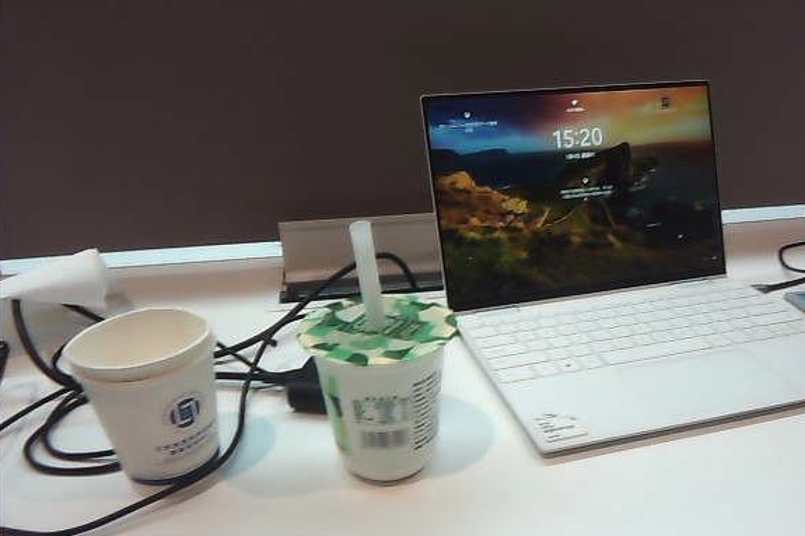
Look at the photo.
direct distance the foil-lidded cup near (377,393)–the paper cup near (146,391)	12.3 centimeters.
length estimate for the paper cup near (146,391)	10.1 centimeters.
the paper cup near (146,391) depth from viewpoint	34.2 centimeters.
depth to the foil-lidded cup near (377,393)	34.5 centimeters.
